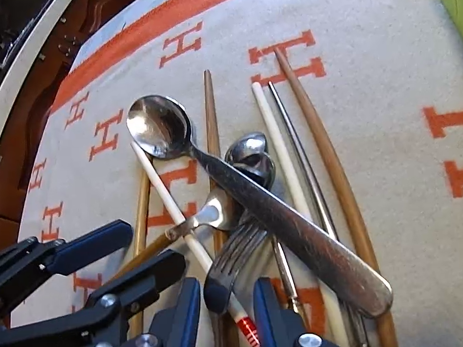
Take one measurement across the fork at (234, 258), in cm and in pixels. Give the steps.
Physical size ≈ 4.6 cm
Opposite edges: (208, 308), (255, 219)
Apparent size = √((255 − 208)² + (308 − 219)²) = 101 px
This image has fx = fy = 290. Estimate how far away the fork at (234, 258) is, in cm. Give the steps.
Depth = focal length × physical size ÷ apparent size = 290 × 4.6 ÷ 101 = 13.2 cm
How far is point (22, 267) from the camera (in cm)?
13.5
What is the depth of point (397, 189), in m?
0.108
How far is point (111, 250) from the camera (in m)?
0.176
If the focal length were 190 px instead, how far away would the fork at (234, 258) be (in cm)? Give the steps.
Depth = focal length × physical size ÷ apparent size = 190 × 4.6 ÷ 101 = 8.7 cm
